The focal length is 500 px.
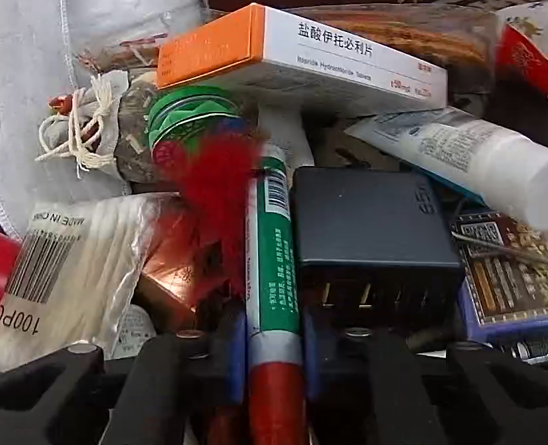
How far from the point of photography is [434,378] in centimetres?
8.9

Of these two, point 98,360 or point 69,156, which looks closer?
point 98,360

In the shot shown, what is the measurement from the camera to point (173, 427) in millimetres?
73

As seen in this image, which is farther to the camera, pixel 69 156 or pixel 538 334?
pixel 69 156

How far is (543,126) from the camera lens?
17.6 centimetres

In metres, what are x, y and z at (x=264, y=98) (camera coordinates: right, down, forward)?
(-0.003, -0.042, 0.166)

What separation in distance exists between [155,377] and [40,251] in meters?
0.075

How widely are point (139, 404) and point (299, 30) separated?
10.8 centimetres

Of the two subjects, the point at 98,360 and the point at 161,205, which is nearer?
the point at 98,360

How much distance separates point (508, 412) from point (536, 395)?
0.012 meters

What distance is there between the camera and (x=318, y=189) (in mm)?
146

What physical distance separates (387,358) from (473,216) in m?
0.083

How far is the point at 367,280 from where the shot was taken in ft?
0.418

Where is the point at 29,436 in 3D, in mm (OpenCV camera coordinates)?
(-36, 32, 62)

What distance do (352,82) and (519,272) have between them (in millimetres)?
78

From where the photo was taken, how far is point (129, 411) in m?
0.074

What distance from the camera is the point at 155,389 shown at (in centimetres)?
8.1

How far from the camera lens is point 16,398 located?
3.08 inches

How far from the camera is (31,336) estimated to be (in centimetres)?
12.2

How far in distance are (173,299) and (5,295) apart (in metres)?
0.053

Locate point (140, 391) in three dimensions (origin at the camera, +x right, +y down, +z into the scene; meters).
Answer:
(-0.023, 0.029, 0.081)
